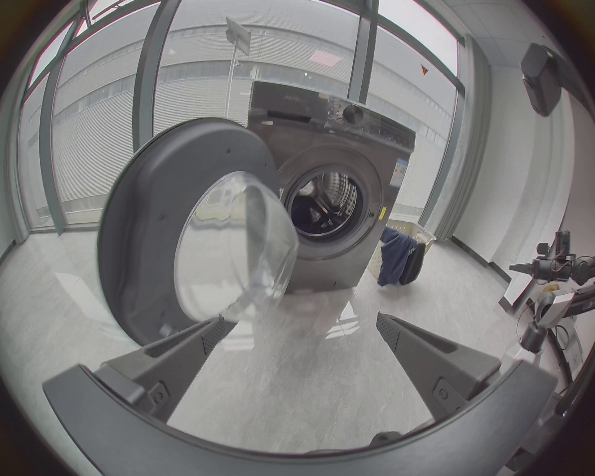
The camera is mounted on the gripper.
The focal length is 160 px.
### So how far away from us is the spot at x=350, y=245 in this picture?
68.0 centimetres.

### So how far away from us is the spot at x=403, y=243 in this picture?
74.8 centimetres.

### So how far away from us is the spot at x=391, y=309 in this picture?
76.7 centimetres.

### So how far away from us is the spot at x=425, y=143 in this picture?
129.8 centimetres.

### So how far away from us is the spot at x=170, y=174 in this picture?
13.0 centimetres.

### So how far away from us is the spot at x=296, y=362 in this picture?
50.9 centimetres.

